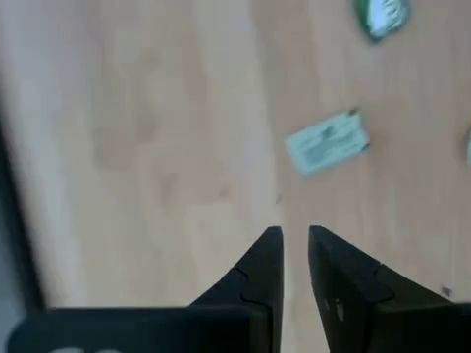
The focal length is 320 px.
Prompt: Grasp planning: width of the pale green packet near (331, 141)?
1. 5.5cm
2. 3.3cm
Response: 2.

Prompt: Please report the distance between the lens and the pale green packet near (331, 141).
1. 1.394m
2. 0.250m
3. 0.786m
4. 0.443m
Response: 2.

